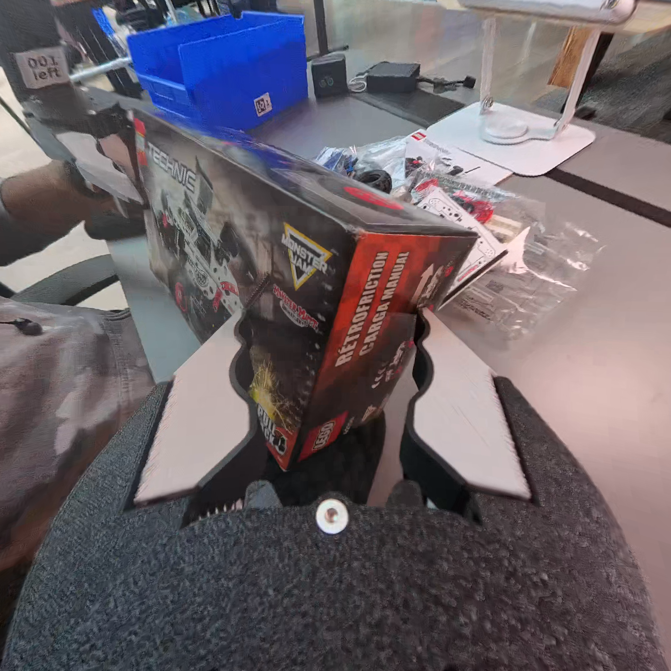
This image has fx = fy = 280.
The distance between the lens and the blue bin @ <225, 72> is 51.1 centimetres.
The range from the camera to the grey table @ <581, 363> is 26.1 centimetres.
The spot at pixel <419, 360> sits 10.8 centimetres from the camera.
